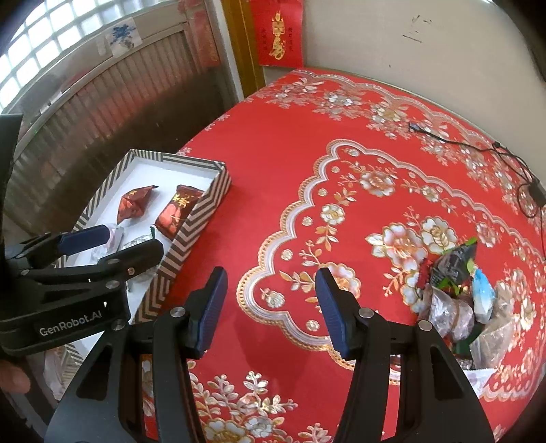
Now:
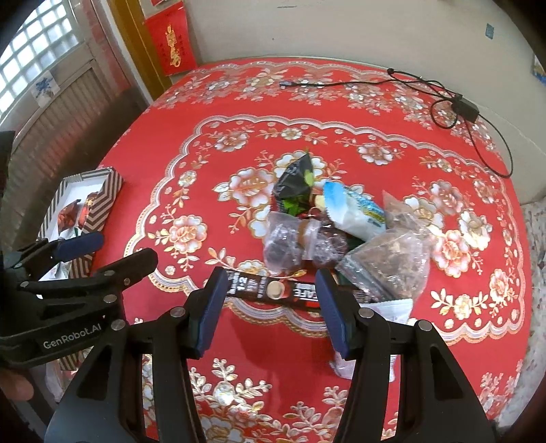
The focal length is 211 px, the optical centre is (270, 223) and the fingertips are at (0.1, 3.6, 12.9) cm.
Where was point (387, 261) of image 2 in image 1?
[494, 342]
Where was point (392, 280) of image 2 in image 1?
[492, 356]
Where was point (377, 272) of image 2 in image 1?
[486, 349]
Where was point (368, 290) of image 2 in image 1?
[475, 361]
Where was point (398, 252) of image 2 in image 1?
[500, 336]
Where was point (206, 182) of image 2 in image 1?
[357, 227]
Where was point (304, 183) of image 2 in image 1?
[467, 271]
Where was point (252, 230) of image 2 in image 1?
[403, 296]
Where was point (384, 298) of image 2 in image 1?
[479, 367]
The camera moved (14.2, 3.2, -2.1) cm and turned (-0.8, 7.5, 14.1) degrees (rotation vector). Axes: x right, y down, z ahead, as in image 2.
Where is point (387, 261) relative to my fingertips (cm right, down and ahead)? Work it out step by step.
In image 1: (494, 342)
Lens distortion: too large to triangulate
Depth ≈ 13.7 cm
Right of the camera ≈ 8.7 cm
Down from the camera ≈ 2.9 cm
From the fingertips = (right, down, depth) − fingertips = (8.7, 2.9, 13.7) − (0.1, 3.6, 12.9) = (8.6, -0.7, 0.8) cm
Between the fingers? no
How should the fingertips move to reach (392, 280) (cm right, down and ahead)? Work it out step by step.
In image 1: (492, 356)
Lens distortion: too large to triangulate
Depth ≈ 13.5 cm
Right of the camera ≈ 9.2 cm
Down from the camera ≈ 4.3 cm
From the fingertips = (right, down, depth) − fingertips = (9.2, 4.3, 13.5) − (0.1, 3.6, 12.9) = (9.1, 0.7, 0.6) cm
Between the fingers? no
